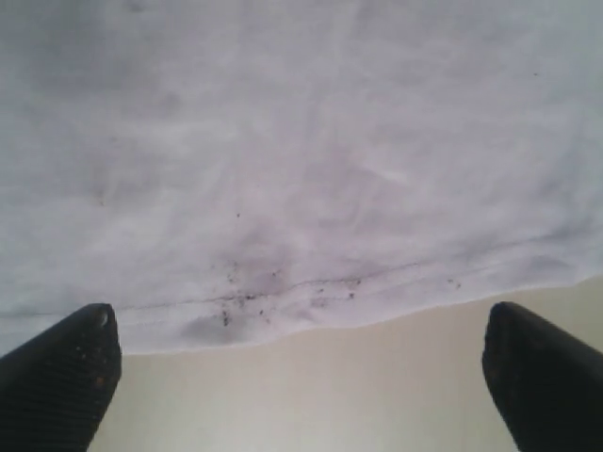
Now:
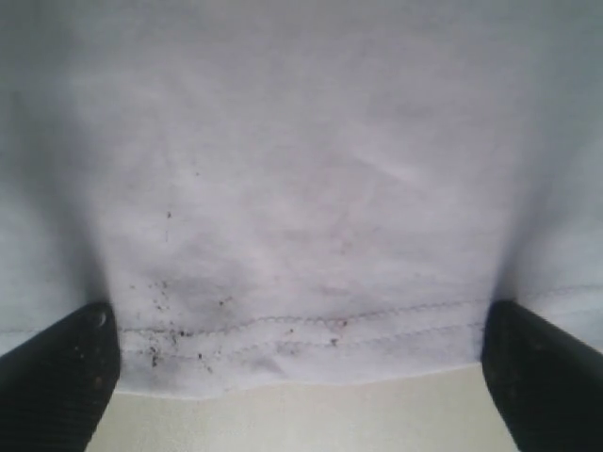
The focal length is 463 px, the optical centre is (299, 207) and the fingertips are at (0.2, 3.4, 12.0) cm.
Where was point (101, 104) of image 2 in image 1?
[190, 143]
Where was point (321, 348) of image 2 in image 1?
[343, 301]
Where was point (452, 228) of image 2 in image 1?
[429, 211]
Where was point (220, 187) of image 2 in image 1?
[272, 194]
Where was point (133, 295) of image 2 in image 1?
[213, 273]
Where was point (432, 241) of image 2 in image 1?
[416, 221]
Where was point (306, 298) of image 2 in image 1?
[332, 266]
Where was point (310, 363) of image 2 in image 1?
[335, 311]
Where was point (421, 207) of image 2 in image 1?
[408, 198]
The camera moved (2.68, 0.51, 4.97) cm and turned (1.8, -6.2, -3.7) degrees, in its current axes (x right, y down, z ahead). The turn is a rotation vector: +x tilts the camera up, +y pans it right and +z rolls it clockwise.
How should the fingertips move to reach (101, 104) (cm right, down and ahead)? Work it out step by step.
In image 1: (190, 143)
Lens distortion: small
Without the rotation = (190, 143) rotated by (-1.8, 6.2, 3.7) degrees = (246, 154)
Disparity in x = 246 - 101 = 145 px
Pixels from centre = 246 - 299 = -53 px
Depth = (focal length * move right - pixels from centre * move ahead) / disparity = (463 * 2.68 - (-53) * 4.97) / 145 = (1240.84 - (-263.41)) / 145 = 1504.25 / 145 = 10.4 cm
Right of the camera = (x - centre x) * depth / focal length = (101 - 299) * 10.4 / 463 = -4.4 cm
Down from the camera = (y - centre y) * depth / focal length = (104 - 207) * 10.4 / 463 = -2.3 cm
From the fingertips = (right, down, depth) - fingertips = (-4.4, -2.3, 10.4) - (0.2, 3.4, 12.0) = (-4.6, -5.7, -1.6) cm
Is that point where the fingertips would close? no
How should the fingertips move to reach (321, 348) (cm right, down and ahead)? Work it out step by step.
In image 1: (343, 301)
Lens distortion: small
Without the rotation = (343, 301) rotated by (-1.8, 6.2, 3.7) degrees = (388, 322)
Disparity in x = 388 - 321 = 67 px
Pixels from centre = 388 - 299 = 89 px
Depth = (focal length * move right - pixels from centre * move ahead) / disparity = (463 * 2.68 - 89 * 4.97) / 67 = (1240.84 - 442.33) / 67 = 798.51 / 67 = 11.9 cm
Right of the camera = (x - centre x) * depth / focal length = (321 - 299) * 11.9 / 463 = 0.6 cm
Down from the camera = (y - centre y) * depth / focal length = (348 - 207) * 11.9 / 463 = 3.6 cm
From the fingertips = (right, down, depth) - fingertips = (0.6, 3.6, 11.9) - (0.2, 3.4, 12.0) = (0.4, 0.2, -0.1) cm
Is that point where the fingertips would close? yes
